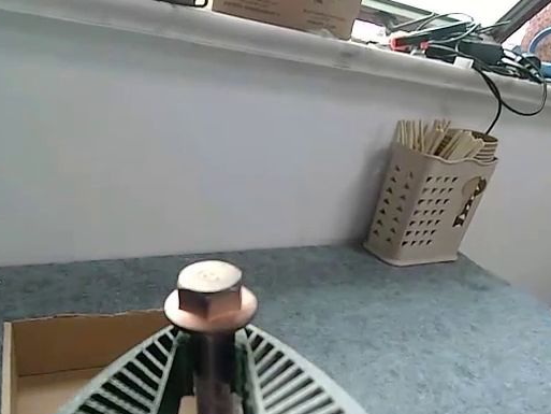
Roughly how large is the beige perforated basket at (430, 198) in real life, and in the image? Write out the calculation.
True size ~ 15.5 cm
Opposite edges: (413, 263), (443, 159)
Size in the image = sqrt((443 - 413)**2 + (263 - 159)**2) = 108 px
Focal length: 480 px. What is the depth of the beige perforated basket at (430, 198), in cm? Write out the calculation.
Depth = focal length * true size / size in the image = 480 * 15.5 / 108 = 68.9 cm
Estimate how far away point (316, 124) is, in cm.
59.2
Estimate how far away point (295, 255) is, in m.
0.656
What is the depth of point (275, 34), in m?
0.483
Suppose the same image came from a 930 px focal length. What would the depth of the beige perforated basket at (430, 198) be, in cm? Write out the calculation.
Depth = focal length * true size / size in the image = 930 * 15.5 / 108 = 133.5 cm
